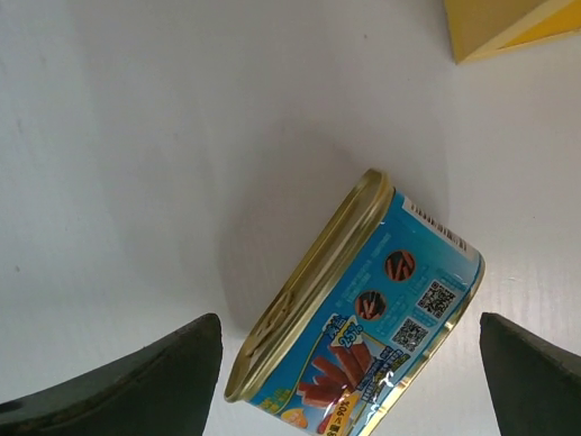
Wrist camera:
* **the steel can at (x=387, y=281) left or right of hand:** right
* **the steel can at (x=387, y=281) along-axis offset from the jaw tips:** 0.9 cm
